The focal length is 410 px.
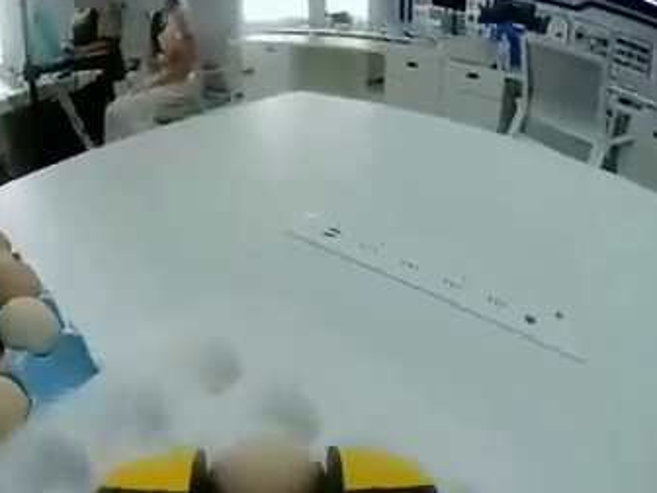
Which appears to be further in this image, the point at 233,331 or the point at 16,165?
the point at 16,165

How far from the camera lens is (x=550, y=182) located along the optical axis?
0.578 meters

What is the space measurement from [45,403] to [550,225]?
0.519 m

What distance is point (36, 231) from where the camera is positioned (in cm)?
37.6

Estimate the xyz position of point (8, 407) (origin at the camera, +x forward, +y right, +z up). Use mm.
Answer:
(152, -161, -84)

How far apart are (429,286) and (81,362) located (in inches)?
10.51

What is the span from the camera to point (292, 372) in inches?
8.44

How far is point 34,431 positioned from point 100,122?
91.42 inches

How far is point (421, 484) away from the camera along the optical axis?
84 mm

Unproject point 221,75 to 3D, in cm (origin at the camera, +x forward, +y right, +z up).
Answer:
(208.4, -56.3, 95.3)

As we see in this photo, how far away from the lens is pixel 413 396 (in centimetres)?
23.9

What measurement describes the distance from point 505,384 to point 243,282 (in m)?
0.213

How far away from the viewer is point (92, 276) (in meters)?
0.316

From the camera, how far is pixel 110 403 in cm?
17.9

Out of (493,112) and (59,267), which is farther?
(493,112)

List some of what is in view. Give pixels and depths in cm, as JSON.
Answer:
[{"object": "blue egg tray", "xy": [63, 364], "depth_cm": 20.3}, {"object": "white tray", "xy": [223, 384], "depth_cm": 20.2}]

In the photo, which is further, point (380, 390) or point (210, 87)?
point (210, 87)

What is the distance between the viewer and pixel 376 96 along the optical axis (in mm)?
3769
